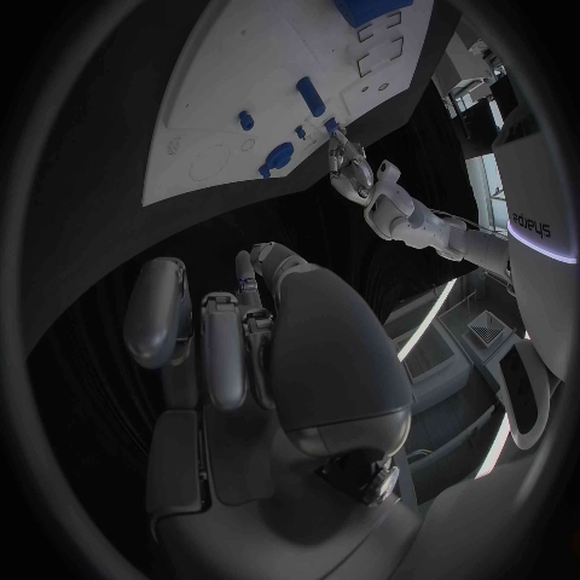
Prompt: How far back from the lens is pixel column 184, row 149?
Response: 127 mm.

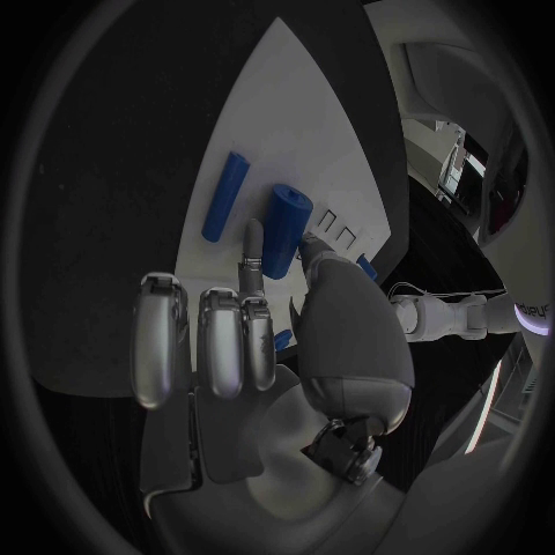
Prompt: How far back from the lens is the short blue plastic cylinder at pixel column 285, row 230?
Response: 111 mm.

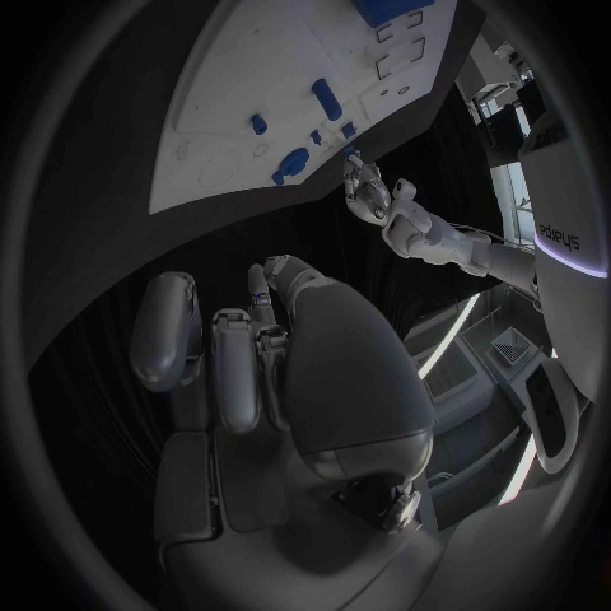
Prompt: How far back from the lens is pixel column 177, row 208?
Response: 192 mm.

